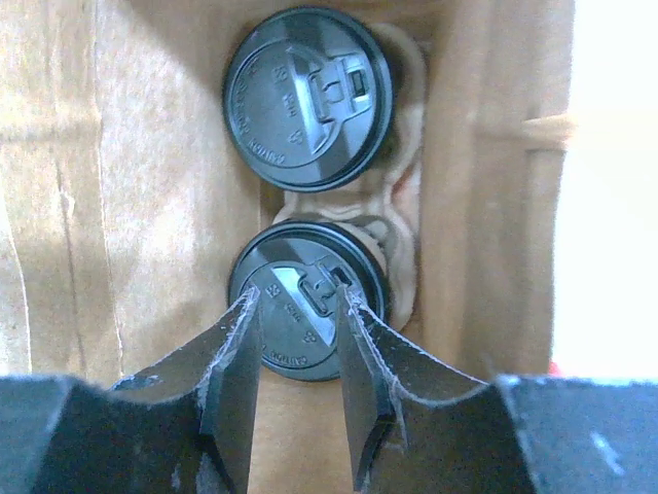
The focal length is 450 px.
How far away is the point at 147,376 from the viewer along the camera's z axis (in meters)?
0.076

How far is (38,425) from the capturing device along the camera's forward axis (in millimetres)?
31

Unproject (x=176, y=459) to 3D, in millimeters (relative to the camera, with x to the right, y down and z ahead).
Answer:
(-20, 27, 56)

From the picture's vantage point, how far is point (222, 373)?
80 mm

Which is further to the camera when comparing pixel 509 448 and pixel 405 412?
pixel 405 412

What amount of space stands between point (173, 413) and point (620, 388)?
0.045 metres

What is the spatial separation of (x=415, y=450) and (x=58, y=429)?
3.8cm

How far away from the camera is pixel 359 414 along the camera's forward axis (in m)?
0.101

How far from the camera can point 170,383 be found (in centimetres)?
7.2

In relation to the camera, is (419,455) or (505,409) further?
(419,455)

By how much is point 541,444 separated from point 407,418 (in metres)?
0.025

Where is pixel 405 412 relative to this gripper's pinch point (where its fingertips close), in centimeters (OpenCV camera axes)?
(2.0, 0.3, -9.3)

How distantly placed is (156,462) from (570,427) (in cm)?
4.5

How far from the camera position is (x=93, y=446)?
3.9cm

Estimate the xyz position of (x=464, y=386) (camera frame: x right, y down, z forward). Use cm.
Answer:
(2.2, 2.3, 7.4)

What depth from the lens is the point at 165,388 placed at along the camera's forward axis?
0.068 metres

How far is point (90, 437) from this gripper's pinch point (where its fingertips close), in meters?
0.111

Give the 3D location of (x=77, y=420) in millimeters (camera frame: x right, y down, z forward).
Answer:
(-21, 15, 36)

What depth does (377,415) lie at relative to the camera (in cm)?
7.6

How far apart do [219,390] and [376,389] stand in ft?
0.091

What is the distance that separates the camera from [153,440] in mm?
49
